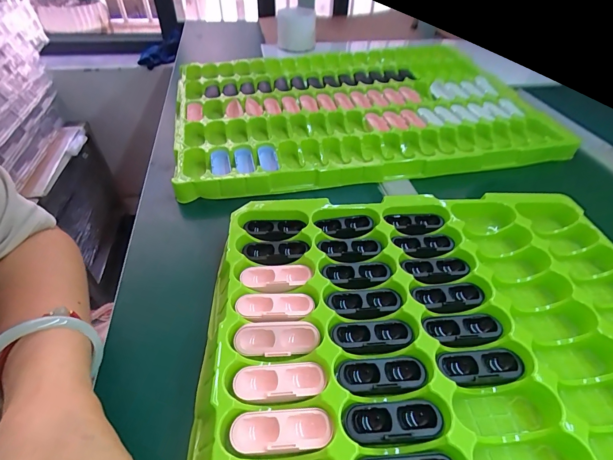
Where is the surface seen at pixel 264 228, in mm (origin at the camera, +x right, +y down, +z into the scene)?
(-44, -1, 343)

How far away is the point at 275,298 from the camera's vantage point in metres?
0.286

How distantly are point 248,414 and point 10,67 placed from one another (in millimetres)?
1002

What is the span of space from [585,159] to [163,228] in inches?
24.91

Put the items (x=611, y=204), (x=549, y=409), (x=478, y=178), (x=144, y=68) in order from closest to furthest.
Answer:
(x=549, y=409), (x=478, y=178), (x=611, y=204), (x=144, y=68)

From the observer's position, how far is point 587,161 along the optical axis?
1.690 ft

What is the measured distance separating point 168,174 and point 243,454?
0.345 metres

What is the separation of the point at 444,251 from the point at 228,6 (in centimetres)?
171.2

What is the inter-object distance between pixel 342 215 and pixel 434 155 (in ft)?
0.616

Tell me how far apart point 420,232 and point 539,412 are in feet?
0.582

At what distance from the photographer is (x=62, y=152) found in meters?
0.872

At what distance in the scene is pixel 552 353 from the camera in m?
0.269

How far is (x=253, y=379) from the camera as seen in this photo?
23.5 cm

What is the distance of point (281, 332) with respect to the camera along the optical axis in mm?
256

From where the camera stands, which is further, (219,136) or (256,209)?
(219,136)

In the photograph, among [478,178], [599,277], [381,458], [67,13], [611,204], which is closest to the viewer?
[381,458]

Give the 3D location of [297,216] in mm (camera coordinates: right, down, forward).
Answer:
(-9, -14, 347)

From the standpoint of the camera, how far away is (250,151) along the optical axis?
1.462 feet

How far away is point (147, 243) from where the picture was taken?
0.423 m

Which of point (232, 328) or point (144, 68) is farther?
point (144, 68)

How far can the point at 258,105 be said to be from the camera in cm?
54.2

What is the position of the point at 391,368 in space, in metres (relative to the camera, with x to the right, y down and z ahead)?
(0.064, 0.105, 0.248)
